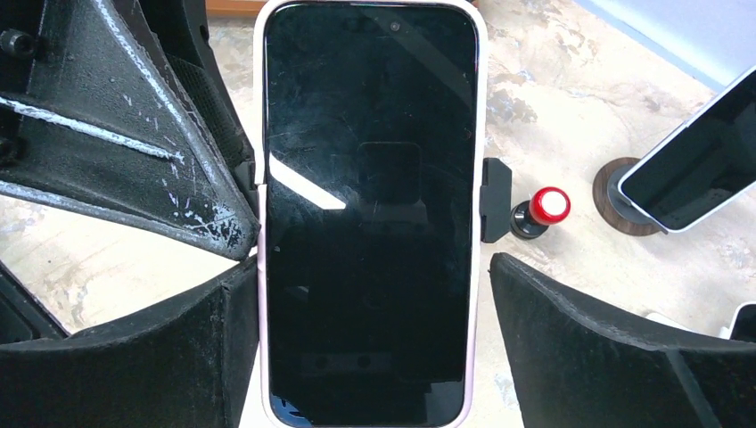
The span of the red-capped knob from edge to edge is 0.04 m.
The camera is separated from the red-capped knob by 0.36 m.
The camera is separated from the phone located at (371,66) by 0.12 m.
